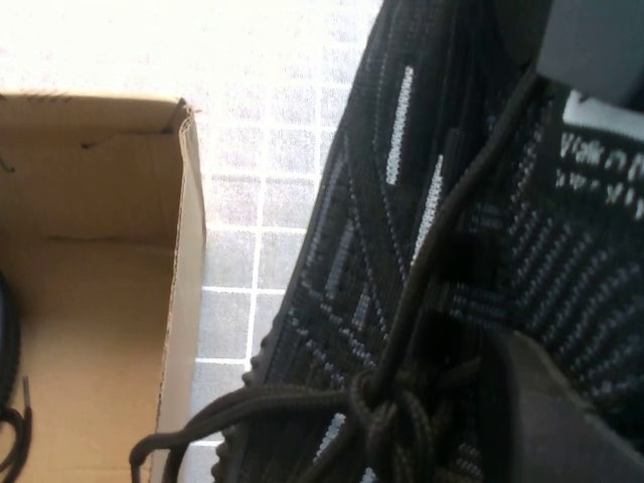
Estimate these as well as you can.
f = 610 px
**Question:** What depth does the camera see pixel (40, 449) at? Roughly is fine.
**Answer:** That's 32cm.

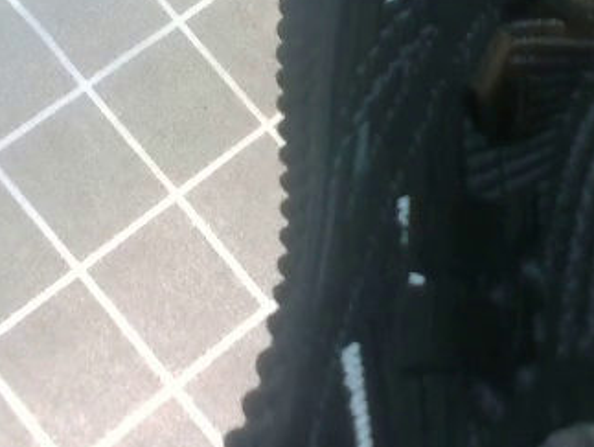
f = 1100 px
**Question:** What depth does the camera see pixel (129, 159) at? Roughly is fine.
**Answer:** That's 37cm.

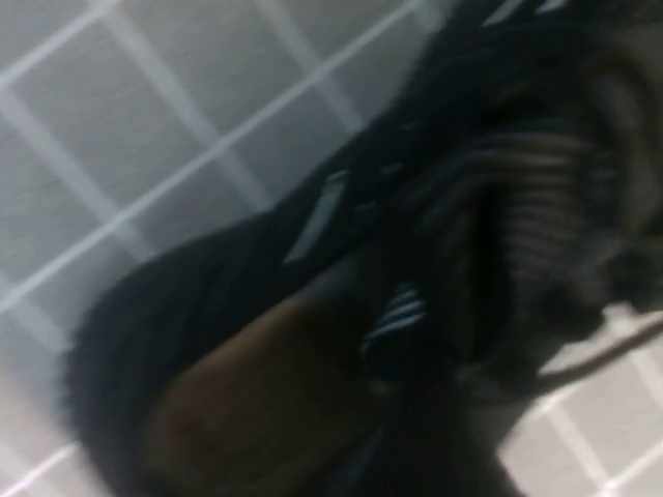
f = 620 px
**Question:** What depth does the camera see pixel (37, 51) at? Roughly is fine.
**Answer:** That's 17cm.

